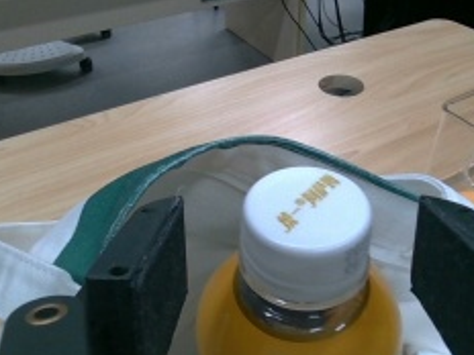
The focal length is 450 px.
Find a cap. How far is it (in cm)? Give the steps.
Pixel: (307, 213)
Edges: (301, 306), (309, 168)
Span in the image = sqrt((309 - 301)^2 + (306 - 168)^2) = 138 px
True span: about 3.3 cm
Depth = focal length * true span / span in the image = 450 * 3.3 / 138 = 10.8 cm
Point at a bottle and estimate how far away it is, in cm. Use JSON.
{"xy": [299, 331], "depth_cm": 10.6}
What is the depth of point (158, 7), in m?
1.371
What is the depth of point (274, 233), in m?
0.095
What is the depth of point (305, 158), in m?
0.148
